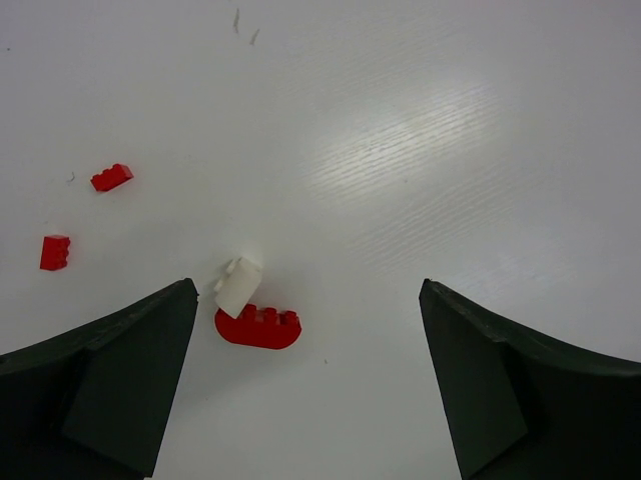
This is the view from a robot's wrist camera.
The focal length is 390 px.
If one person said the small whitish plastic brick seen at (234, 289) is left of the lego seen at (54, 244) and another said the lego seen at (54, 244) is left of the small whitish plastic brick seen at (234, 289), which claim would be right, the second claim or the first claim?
the second claim

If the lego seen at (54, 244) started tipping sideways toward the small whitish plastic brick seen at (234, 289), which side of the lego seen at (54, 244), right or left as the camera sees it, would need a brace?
right

